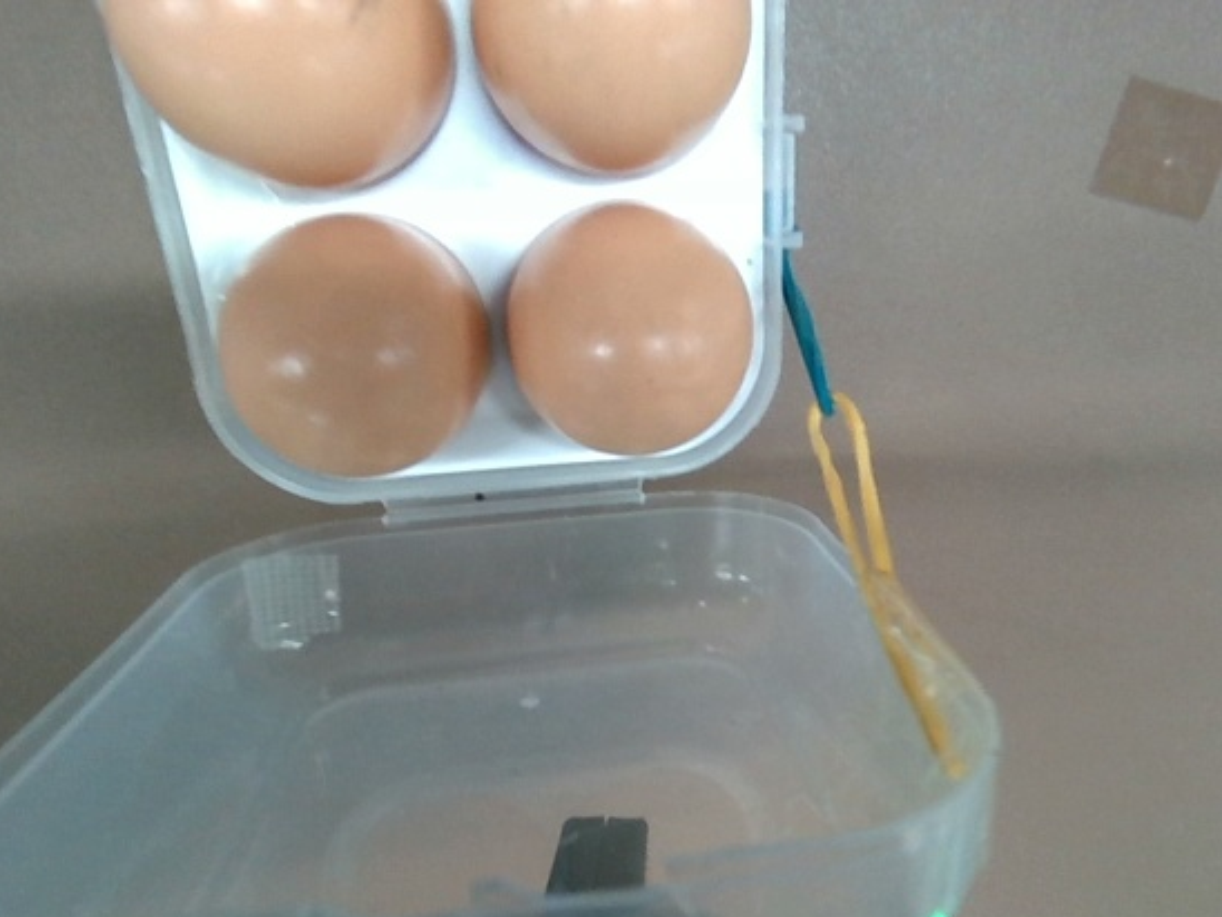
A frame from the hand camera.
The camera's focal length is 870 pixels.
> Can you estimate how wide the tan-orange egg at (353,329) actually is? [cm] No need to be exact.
I'd estimate 4 cm.
